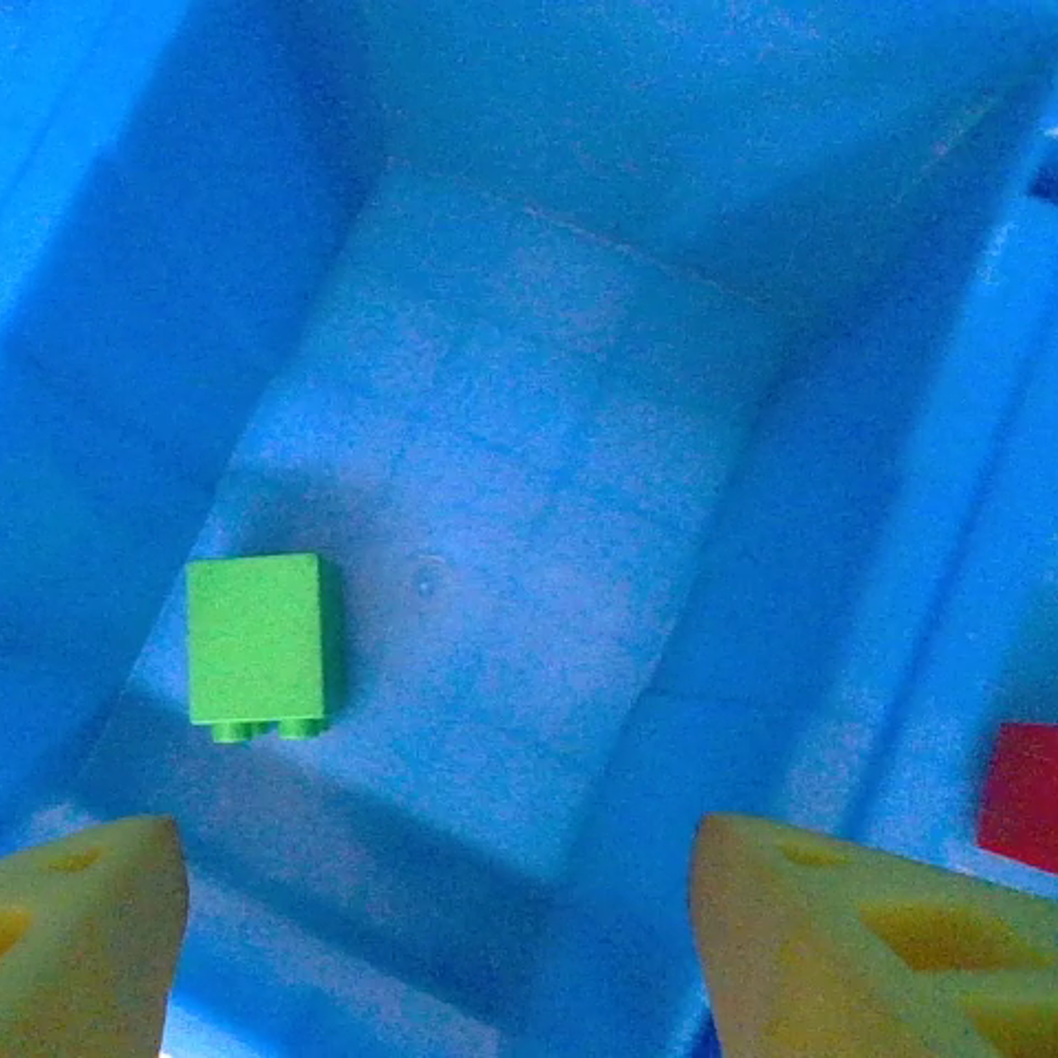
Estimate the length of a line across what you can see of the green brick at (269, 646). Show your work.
Actual size: about 3.9 cm
Edge pixels: (187, 649), (345, 644)
Size in pixels = sqrt((345 - 187)^2 + (649 - 644)^2) = 158 px
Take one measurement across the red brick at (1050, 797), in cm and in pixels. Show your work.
Actual size: about 3.3 cm
Edge pixels: (1050, 724), (1050, 873)
Size in pixels = 873 - 724 = 149 px
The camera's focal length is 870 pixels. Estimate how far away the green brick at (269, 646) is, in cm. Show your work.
Distance = focal length * actual size / size in pixels = 870 * 3.9 / 158 = 21.5 cm
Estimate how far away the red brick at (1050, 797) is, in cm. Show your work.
Distance = focal length * actual size / size in pixels = 870 * 3.3 / 149 = 19.3 cm
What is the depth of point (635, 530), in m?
0.230
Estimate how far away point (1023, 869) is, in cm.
20.6
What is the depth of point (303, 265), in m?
0.228
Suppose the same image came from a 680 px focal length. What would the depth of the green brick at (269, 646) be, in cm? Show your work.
Distance = focal length * actual size / size in pixels = 680 * 3.9 / 158 = 16.8 cm
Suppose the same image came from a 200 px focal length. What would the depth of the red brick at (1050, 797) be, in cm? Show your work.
Distance = focal length * actual size / size in pixels = 200 * 3.3 / 149 = 4.4 cm
